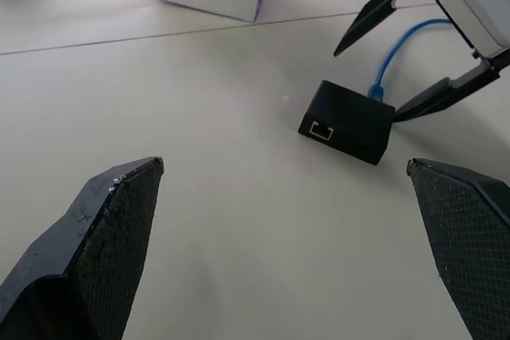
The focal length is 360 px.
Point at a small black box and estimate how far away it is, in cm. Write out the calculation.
Position in the image: (349, 122)
Endpoints: (310, 105), (388, 138)
Size in pixels = sqrt((388 - 310)^2 + (138 - 105)^2) = 85 px
Physical size: about 4.9 cm
Distance = focal length * physical size / size in pixels = 360 * 4.9 / 85 = 20.8 cm
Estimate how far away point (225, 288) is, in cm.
13.8
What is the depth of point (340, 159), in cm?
21.1
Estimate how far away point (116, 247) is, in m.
0.069
